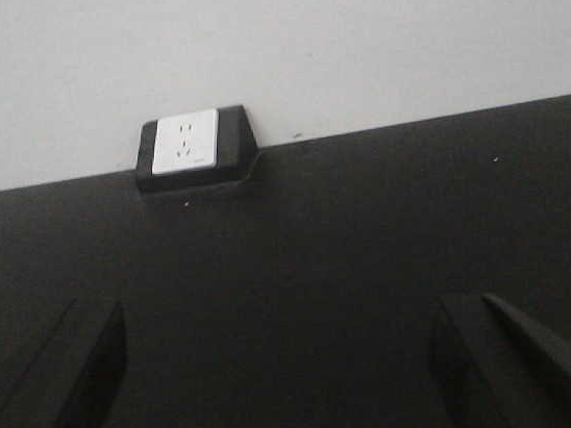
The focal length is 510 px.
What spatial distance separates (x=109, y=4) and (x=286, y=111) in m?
0.248

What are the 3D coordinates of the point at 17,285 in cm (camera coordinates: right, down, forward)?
(-28.3, 7.6, 54.6)

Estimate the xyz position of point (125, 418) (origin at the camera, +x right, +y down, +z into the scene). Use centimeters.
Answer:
(-11.0, 14.0, 36.0)

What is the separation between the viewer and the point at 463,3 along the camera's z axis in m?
0.557

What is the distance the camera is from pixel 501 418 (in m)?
0.080

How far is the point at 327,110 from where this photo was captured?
649mm

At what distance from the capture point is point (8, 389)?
0.084 meters

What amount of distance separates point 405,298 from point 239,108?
36.4cm

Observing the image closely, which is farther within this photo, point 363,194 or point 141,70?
point 141,70

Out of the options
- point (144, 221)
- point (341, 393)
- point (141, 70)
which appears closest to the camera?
point (341, 393)

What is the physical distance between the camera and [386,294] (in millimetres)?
398

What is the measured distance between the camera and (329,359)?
1.177 ft

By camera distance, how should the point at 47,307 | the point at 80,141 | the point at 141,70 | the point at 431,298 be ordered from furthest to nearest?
the point at 80,141 > the point at 141,70 > the point at 47,307 > the point at 431,298

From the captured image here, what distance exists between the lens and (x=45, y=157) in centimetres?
75.0

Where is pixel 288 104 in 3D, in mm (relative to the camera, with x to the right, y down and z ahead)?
(3, -140, 652)

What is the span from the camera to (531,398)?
8.4 centimetres

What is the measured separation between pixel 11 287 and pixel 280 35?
1.340ft

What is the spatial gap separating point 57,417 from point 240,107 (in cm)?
60.1

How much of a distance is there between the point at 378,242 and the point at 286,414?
0.179 metres

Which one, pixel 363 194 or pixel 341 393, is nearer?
pixel 341 393

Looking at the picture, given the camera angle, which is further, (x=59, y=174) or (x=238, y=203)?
(x=59, y=174)

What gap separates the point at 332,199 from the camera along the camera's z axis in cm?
53.3

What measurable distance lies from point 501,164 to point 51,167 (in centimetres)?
61.1
